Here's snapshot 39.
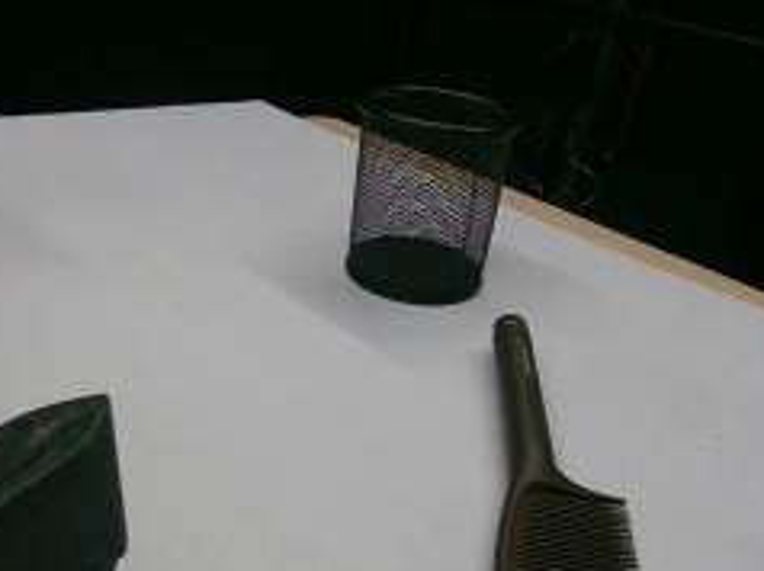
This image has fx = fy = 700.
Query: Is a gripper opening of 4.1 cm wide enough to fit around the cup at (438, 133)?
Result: No.
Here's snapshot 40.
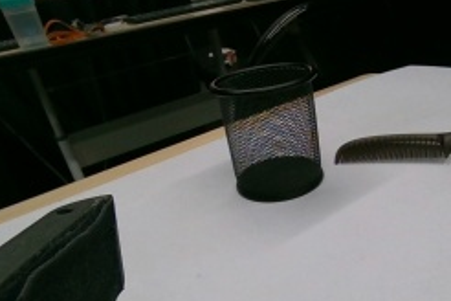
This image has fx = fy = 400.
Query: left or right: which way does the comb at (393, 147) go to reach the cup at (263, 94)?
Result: Left.
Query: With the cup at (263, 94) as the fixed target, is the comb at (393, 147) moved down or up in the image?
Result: Up.
